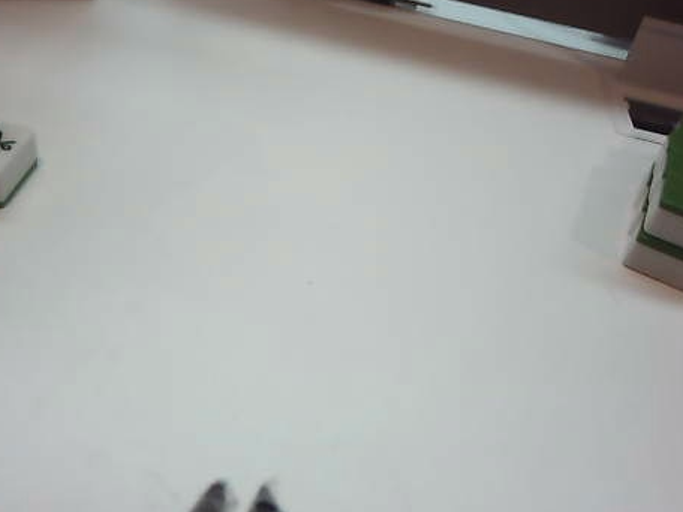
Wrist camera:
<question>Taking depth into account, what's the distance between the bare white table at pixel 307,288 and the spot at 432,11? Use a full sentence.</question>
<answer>As the crow flies, the bare white table at pixel 307,288 to the spot at 432,11 is 424 millimetres.</answer>
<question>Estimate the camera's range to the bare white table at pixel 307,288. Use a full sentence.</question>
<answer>In this image, the depth of the bare white table at pixel 307,288 is roughly 323 millimetres.</answer>
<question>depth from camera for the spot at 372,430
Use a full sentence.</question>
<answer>Looking through the camera, the spot at 372,430 is about 268 millimetres away.</answer>
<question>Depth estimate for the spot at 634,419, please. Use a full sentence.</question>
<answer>Looking through the camera, the spot at 634,419 is about 301 millimetres away.</answer>
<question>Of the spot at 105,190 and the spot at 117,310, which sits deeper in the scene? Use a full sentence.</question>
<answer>In terms of distance to the camera, between the spot at 105,190 and the spot at 117,310 the larger belongs to the spot at 105,190.</answer>
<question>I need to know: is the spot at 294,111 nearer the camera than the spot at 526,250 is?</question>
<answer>nope</answer>
